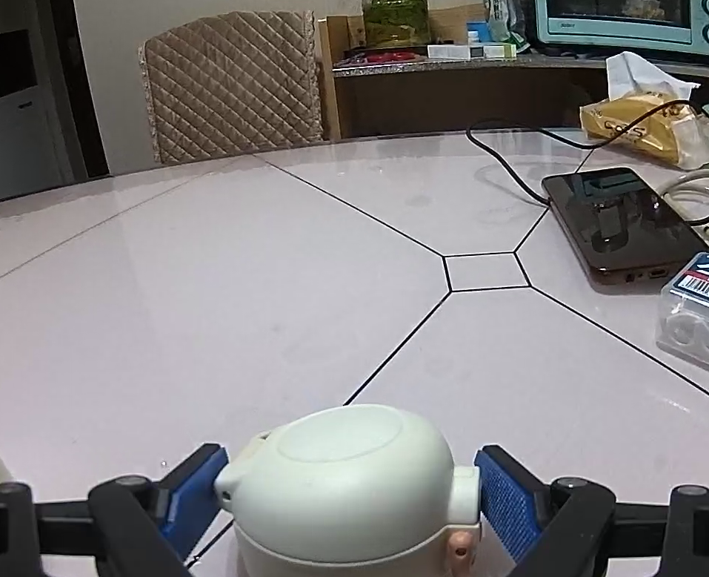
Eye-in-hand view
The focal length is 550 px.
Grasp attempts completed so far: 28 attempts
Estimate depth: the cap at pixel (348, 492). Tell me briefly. About 0.109 metres.
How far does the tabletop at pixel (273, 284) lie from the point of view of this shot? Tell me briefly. About 0.330 metres from the camera.
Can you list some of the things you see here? Table, phone, cable, tissue pack, chair, gripper, pale rounded object
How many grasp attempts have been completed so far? 28 grasp attempts have been completed so far.
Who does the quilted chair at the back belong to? I can't tell who owns the chair from this photo.
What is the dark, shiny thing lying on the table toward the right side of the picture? A smartphone
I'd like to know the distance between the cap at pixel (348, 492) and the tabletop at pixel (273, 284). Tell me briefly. Straight line: 0.231 metres.
